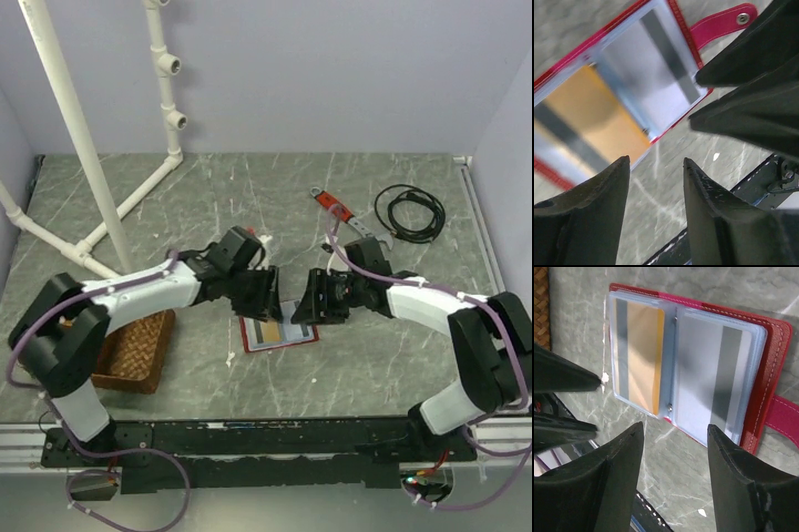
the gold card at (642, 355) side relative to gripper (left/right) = Left
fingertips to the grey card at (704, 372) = 4.1 centimetres
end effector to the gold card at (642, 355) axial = 6.5 centimetres
